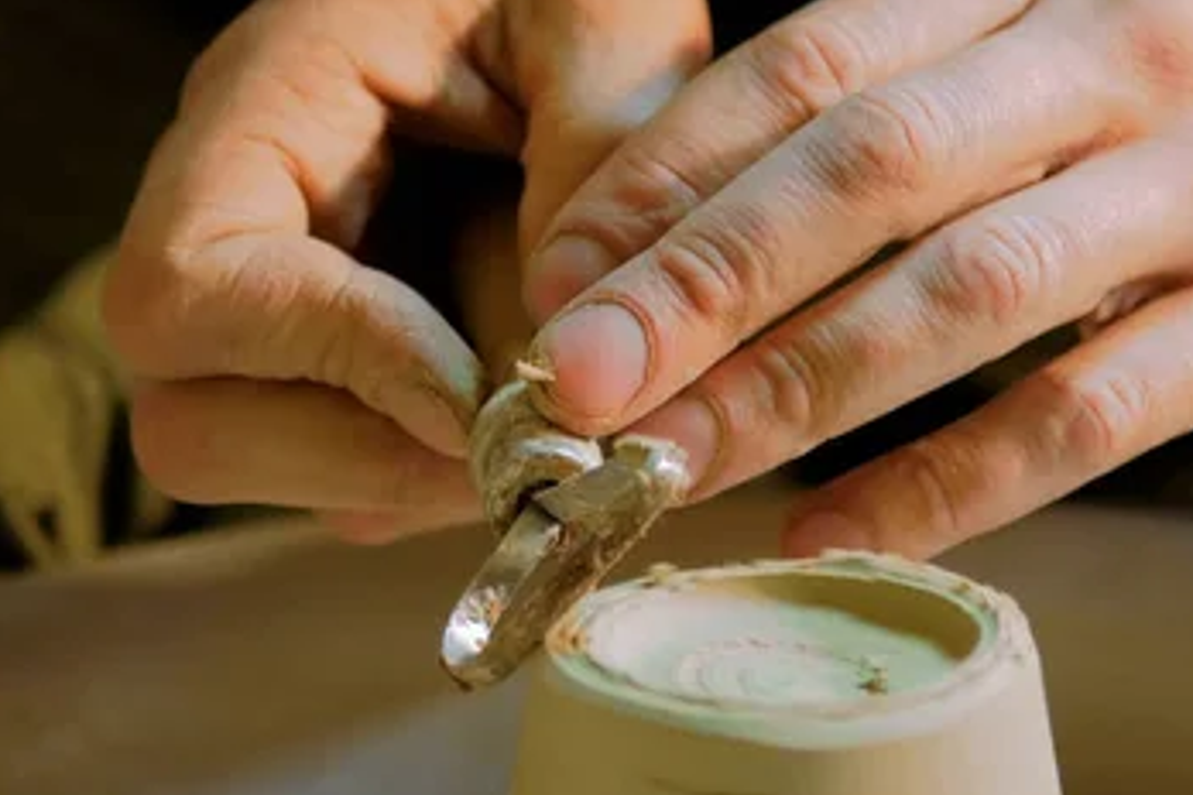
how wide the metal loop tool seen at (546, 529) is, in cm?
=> 2.7 centimeters.
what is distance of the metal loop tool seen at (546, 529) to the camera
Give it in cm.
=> 55.1 centimeters.
